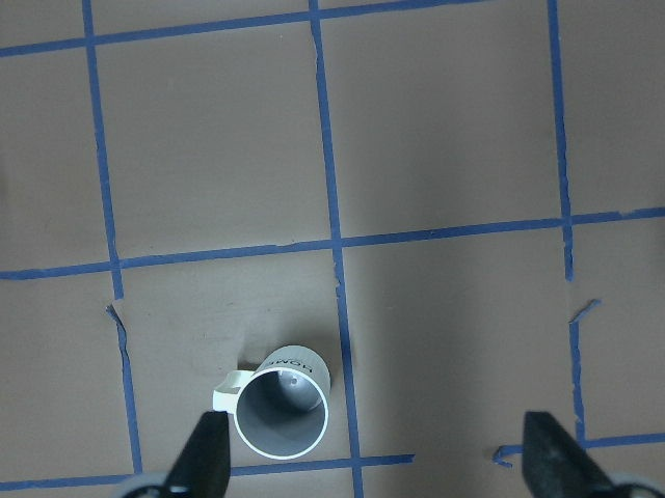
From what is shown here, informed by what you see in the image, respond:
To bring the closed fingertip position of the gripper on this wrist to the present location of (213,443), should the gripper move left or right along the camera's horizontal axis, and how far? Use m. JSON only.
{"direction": "left", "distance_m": 0.045}

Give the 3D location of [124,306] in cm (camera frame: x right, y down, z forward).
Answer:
(-22.9, 6.0, 52.2)

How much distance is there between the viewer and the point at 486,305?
1.666 feet

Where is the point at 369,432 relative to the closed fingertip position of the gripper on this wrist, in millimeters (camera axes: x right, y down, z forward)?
(24, 138, 359)

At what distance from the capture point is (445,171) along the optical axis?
0.502 meters

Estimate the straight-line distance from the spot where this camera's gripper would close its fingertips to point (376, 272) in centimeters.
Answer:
35.3

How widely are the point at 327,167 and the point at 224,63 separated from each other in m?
0.153

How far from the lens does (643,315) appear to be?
0.502 m

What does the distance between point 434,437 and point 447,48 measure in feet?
1.345

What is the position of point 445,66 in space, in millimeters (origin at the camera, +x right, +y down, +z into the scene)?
(113, -190, 497)

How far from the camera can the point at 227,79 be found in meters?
0.505

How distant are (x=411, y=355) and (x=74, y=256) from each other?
37.9 cm

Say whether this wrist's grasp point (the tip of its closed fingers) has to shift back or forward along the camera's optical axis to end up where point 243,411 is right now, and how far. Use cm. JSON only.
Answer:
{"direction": "forward", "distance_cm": 28.8}

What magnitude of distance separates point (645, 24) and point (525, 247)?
257mm

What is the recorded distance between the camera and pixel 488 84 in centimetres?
49.6

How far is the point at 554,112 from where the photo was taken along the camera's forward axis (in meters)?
0.496

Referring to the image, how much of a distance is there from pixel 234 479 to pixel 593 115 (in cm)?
54.4

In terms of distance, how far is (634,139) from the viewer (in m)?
0.494

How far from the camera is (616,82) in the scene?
492mm

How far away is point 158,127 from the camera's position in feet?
1.674

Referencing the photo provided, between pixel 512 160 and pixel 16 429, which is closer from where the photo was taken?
pixel 512 160

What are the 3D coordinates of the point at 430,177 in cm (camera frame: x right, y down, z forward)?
(10.0, -7.6, 50.3)
